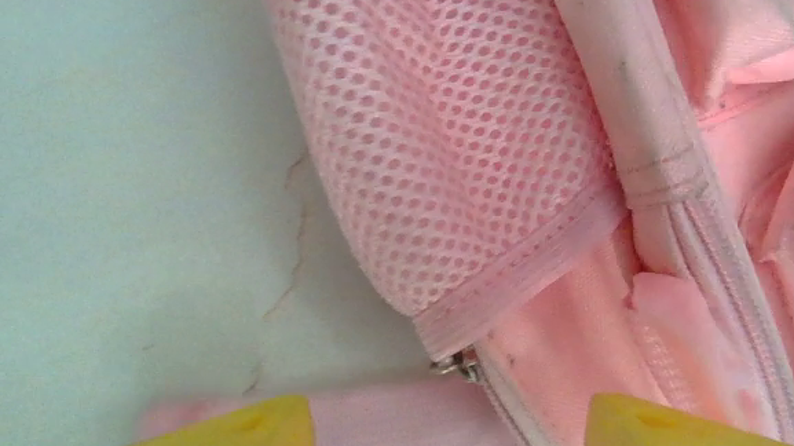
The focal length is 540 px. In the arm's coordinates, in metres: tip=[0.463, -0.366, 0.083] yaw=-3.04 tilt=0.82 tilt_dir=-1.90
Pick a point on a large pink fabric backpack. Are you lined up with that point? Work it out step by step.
Large pink fabric backpack: pixel (588, 108)
Going straight down, the gripper lands at: (367, 401)
Gap right in the image ≈ 0.026 m
Gap up in the image ≈ 0.059 m
Image right, in the arm's axes = (cos(yaw), sin(yaw)) = (cos(-3.04), sin(-3.04)) = (-0.995, -0.101)
Image up, in the arm's axes = (-sin(yaw), cos(yaw)) = (0.101, -0.995)
Move = gap right × image right + gap up × image up = 0.026 × (-0.995, -0.101) + 0.059 × (0.101, -0.995) = (-0.020, -0.061) m
New position = tip + move = (0.463, -0.366) + (-0.020, -0.061) = (0.443, -0.427) m
Length of the move = √((-0.020)² + (-0.061)²) = 0.064 m
Lined up (within 0.02 m)? 0.064 ≥ 0.02, so no
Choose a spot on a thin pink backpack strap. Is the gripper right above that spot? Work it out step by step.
Thin pink backpack strap: pixel (387, 438)
Going straight down, the gripper lands at: (367, 401)
Gap right in the image ≈ 0.006 m
Gap up in the image ≈ -0.010 m
Image right, in the arm's axes = (cos(yaw), sin(yaw)) = (cos(-3.04), sin(-3.04)) = (-0.995, -0.101)
Image up, in the arm's axes = (-sin(yaw), cos(yaw)) = (0.101, -0.995)
Move = gap right × image right + gap up × image up = 0.006 × (-0.995, -0.101) + (-0.010) × (0.101, -0.995) = (-0.007, 0.009) m
New position = tip + move = (0.463, -0.366) + (-0.007, 0.009) = (0.456, -0.357) m
Length of the move = √((-0.007)² + 0.009²) = 0.011 m
Lined up (within 0.02 m)? 0.011 < 0.02, so yes
